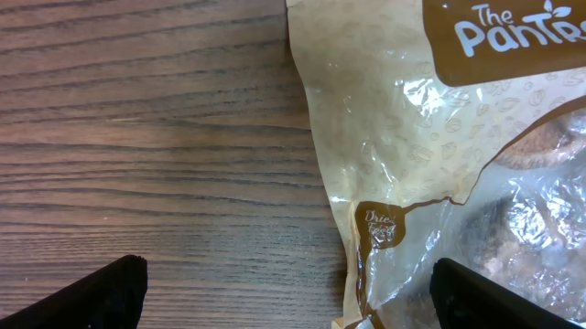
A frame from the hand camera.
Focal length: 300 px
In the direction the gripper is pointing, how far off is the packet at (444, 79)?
2.3 cm
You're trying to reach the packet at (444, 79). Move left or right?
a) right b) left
a) right
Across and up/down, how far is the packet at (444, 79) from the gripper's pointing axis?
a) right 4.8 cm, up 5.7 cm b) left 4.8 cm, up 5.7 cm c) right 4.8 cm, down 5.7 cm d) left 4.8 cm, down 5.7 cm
a) right 4.8 cm, up 5.7 cm
